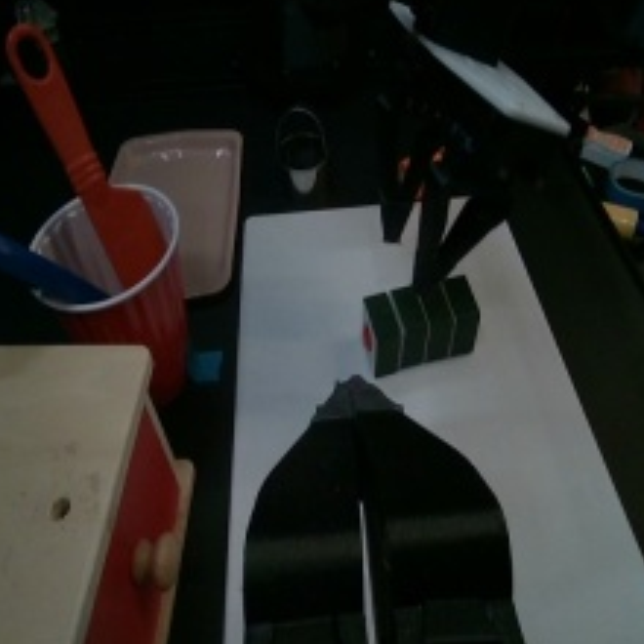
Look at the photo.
Question: Work out how far the spot at x=100, y=461 is from the spot at x=548, y=218. [centimetres]
Answer: roughly 43.3 cm

Question: Could you tell me how far apart the spot at x=417, y=332 and the spot at x=109, y=496 really are? [centimetres]
Answer: roughly 21.5 cm

Question: What distance is the spot at x=57, y=100 from the camera at? [centimetres]
Answer: roughly 27.2 cm

Question: Compute the norm of the vector from the spot at x=434, y=259 to the spot at x=57, y=100. [centimetres]
Answer: roughly 23.9 cm

